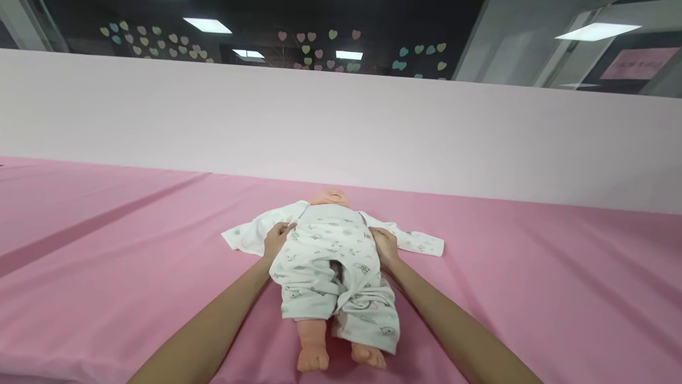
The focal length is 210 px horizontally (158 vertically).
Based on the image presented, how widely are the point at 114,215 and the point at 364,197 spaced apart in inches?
27.42

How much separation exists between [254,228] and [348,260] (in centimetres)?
23.6

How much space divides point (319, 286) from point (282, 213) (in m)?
0.257

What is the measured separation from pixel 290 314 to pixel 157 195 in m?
0.593

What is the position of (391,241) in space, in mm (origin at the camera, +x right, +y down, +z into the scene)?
(98, 129, 416)

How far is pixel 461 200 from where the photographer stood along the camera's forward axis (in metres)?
0.838

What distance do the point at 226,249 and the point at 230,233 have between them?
0.149 ft

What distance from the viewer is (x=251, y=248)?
16.28 inches

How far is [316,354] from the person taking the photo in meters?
0.197

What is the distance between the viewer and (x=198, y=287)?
0.305 m

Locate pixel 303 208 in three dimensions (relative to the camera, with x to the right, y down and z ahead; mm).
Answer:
(-90, 50, 484)

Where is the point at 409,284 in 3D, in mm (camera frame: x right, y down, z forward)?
(112, 197, 334)

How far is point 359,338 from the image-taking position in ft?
0.744

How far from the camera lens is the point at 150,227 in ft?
1.398

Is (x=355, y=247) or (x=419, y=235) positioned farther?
(x=419, y=235)

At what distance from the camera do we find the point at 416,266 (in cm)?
44.0

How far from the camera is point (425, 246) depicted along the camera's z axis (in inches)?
19.62

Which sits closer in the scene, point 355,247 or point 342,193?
point 355,247

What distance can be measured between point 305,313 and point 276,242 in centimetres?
16.1

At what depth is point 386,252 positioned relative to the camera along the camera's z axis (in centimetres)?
38.6
